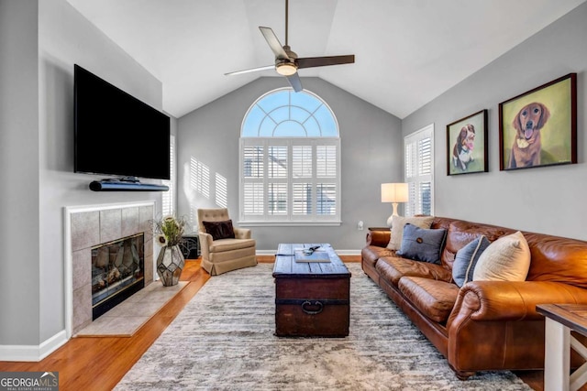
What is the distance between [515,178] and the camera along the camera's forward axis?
2771 mm

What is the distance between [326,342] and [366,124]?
4.29 metres

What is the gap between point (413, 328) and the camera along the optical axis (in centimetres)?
260

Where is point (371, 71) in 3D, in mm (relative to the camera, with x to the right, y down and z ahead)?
(1209, -1909, 4422)

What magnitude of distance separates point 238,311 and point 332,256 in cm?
114

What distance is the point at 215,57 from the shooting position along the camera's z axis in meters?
4.14

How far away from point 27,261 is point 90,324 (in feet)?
2.82

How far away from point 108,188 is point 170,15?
6.35 feet

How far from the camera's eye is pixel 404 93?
4.65m

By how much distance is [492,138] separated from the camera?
10.2 feet

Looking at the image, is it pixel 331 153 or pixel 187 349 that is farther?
pixel 331 153

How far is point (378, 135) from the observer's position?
558 centimetres

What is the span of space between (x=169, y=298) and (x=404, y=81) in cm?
436

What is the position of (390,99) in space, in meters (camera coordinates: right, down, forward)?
(1.70, -1.70, 5.05)

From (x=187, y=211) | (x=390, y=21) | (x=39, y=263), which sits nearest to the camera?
(x=39, y=263)

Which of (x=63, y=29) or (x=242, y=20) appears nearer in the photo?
(x=63, y=29)

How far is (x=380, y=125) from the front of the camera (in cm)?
559

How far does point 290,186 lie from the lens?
5609mm

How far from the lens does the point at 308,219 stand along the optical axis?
221 inches

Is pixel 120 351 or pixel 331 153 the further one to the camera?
pixel 331 153

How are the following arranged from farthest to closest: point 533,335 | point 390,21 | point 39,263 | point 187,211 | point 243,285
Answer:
point 187,211, point 243,285, point 390,21, point 39,263, point 533,335

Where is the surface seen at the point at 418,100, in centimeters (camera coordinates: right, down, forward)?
(202, -154, 463)

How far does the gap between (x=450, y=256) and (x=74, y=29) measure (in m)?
4.21
